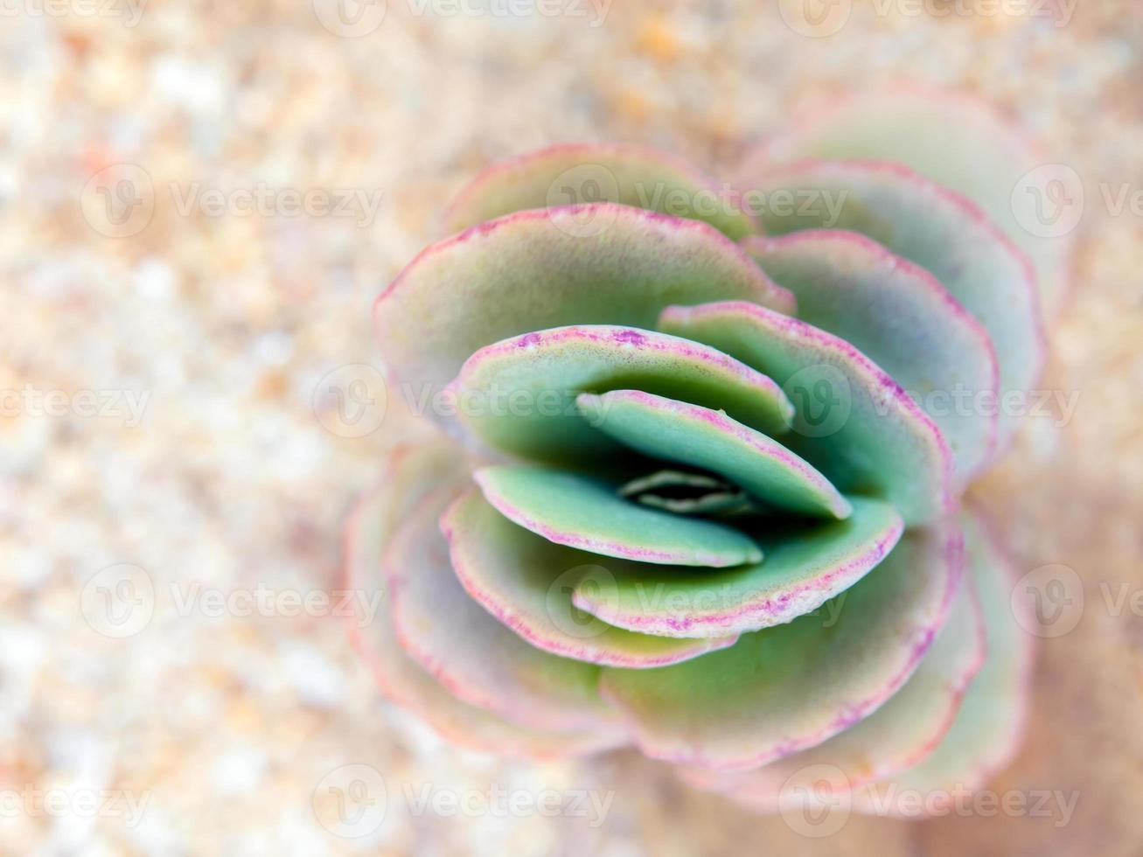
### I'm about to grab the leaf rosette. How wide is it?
About 12.1 cm.

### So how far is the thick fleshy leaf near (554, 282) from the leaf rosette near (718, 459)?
About 3.5 cm.

